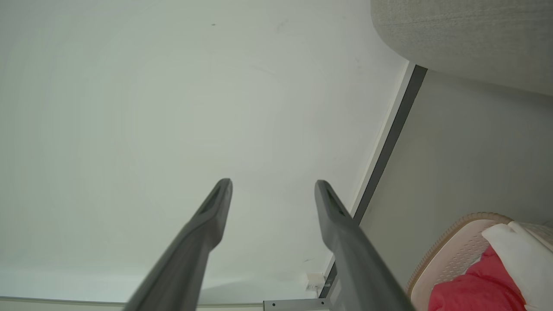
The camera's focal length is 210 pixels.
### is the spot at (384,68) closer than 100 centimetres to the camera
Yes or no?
Yes

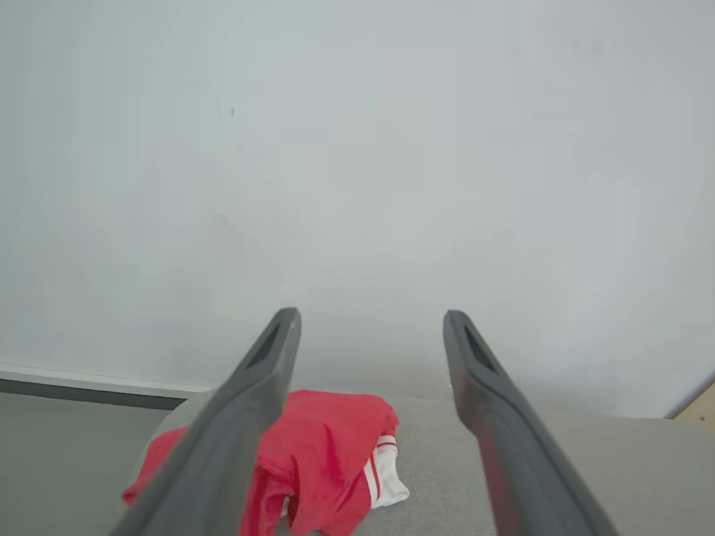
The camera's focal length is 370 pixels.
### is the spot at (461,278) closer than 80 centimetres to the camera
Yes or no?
Yes

